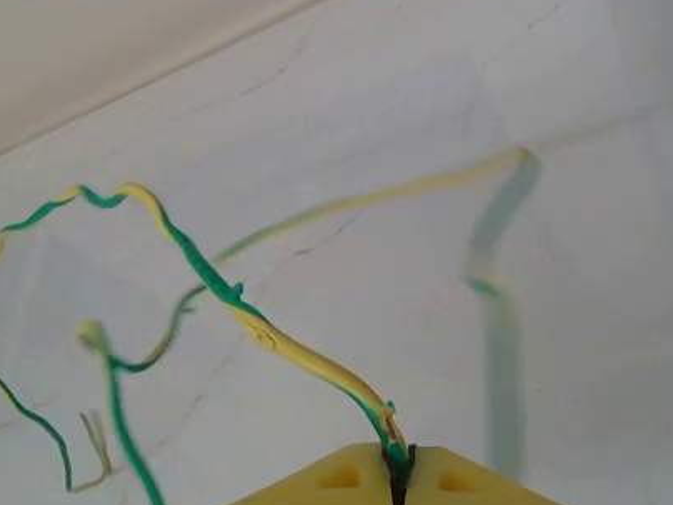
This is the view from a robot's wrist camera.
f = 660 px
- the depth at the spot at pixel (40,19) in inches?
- approx. 22.1 in
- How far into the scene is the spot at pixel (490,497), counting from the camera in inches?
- approx. 2.9 in
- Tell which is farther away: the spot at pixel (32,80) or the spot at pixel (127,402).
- the spot at pixel (32,80)
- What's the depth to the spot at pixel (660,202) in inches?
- approx. 10.9 in
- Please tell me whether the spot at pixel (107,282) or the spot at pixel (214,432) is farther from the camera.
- the spot at pixel (107,282)
